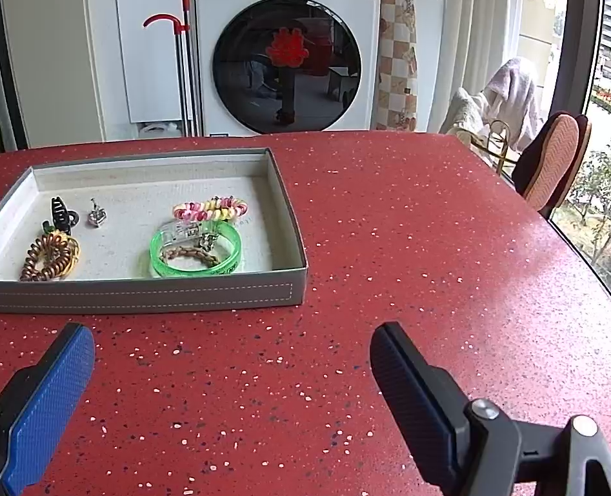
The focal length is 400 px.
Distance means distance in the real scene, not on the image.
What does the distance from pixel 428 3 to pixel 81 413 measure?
64.07 inches

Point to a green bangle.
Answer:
(196, 253)

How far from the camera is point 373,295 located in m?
0.319

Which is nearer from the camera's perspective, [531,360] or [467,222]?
[531,360]

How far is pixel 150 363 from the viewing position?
0.246m

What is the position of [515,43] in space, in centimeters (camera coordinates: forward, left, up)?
(93.6, -64.8, 56.9)

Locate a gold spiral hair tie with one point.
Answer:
(51, 258)

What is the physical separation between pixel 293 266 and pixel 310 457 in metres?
0.156

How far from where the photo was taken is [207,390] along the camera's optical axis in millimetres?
236

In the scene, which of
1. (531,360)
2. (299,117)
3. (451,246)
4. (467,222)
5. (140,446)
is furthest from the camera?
(299,117)

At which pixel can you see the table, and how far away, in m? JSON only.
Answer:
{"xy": [435, 266], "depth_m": 0.353}

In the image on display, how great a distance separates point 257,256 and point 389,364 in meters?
0.249

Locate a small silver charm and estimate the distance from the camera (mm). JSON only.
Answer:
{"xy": [96, 213], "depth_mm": 356}

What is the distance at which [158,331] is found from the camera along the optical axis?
0.878ft

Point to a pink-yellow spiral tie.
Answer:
(210, 209)

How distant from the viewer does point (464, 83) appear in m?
1.120

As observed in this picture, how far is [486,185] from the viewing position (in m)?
0.486

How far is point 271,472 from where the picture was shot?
7.80 inches

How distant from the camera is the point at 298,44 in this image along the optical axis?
46.27 inches

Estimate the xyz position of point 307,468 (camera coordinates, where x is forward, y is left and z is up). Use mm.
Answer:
(202, -6, -125)

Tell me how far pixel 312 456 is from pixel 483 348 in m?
0.155

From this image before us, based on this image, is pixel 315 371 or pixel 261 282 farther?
pixel 261 282

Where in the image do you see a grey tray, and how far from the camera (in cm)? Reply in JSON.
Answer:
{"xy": [131, 298], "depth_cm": 26.6}
